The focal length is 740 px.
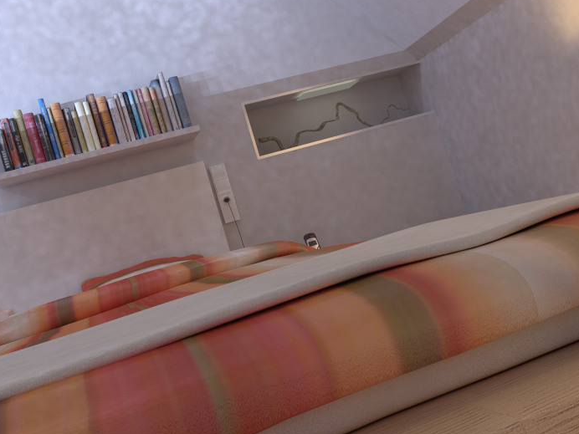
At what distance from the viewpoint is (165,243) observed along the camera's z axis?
3.47 meters

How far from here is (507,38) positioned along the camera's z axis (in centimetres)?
320

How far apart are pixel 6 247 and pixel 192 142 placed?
3.21ft

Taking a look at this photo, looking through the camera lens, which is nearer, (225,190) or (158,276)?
(158,276)

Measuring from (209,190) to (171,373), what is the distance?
2865 millimetres

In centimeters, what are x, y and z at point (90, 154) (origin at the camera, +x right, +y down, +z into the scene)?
(-87, -28, 330)

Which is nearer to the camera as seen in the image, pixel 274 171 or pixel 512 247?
pixel 512 247

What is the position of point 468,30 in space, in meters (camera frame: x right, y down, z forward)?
(0.85, -0.88, 3.47)

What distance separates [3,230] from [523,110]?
7.69 ft

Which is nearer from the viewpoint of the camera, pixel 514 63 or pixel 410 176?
pixel 514 63

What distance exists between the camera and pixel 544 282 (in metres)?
0.75

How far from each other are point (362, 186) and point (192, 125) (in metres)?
0.92

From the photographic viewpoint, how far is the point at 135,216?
3.44 metres

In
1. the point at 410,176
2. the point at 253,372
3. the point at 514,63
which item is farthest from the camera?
the point at 410,176

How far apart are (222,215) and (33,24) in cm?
125

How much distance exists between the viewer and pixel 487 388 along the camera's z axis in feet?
2.44

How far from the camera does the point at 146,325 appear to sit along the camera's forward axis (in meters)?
0.88

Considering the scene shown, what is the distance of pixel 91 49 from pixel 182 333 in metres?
3.05

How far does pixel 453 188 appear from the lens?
13.0 feet

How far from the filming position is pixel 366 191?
12.6ft

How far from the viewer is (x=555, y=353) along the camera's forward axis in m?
0.79

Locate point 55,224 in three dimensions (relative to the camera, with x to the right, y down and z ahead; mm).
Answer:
(-1042, 33, 3352)

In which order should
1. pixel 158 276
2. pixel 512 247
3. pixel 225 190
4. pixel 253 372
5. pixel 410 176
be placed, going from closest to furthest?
pixel 253 372 < pixel 512 247 < pixel 158 276 < pixel 225 190 < pixel 410 176
